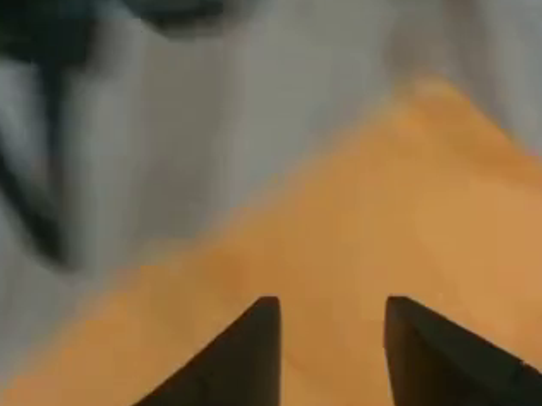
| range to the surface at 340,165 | 297 millimetres |
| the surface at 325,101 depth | 326 millimetres |
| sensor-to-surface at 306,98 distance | 328 millimetres |
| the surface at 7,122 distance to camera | 320 millimetres |
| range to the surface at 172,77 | 341 millimetres |
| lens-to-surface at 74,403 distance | 229 millimetres |
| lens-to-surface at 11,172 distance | 162 millimetres |
